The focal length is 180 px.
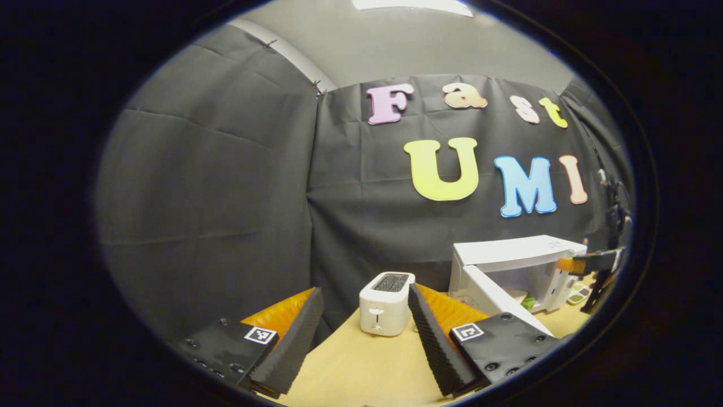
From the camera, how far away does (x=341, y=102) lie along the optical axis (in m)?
0.983

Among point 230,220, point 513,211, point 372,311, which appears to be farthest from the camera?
point 513,211

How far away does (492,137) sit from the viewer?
661 mm

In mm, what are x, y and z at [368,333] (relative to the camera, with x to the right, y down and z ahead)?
(18, 443, 429)

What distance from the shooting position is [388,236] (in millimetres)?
765

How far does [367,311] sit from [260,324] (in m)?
0.428

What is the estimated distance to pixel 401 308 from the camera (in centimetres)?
39.5

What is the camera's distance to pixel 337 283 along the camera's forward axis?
0.843 metres

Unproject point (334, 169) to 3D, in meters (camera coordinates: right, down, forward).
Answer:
(-0.140, -0.209, 0.880)

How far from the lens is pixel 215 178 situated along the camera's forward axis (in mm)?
447

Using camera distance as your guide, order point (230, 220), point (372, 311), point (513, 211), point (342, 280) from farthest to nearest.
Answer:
point (342, 280), point (513, 211), point (230, 220), point (372, 311)

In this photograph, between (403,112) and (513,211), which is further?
(403,112)

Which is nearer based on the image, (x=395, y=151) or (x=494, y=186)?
(x=494, y=186)

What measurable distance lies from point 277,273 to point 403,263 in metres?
0.533

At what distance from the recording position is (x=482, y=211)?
25.84 inches

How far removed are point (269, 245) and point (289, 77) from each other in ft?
3.529

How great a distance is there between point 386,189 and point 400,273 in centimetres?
41.1

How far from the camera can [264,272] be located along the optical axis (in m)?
0.574

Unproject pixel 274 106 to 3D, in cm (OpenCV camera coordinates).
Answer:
(-43.5, -56.2, 68.7)

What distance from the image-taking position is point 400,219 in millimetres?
757

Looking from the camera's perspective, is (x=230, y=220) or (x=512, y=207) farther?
(x=512, y=207)

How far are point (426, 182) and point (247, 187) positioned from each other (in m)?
0.725

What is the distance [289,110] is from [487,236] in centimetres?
119.3
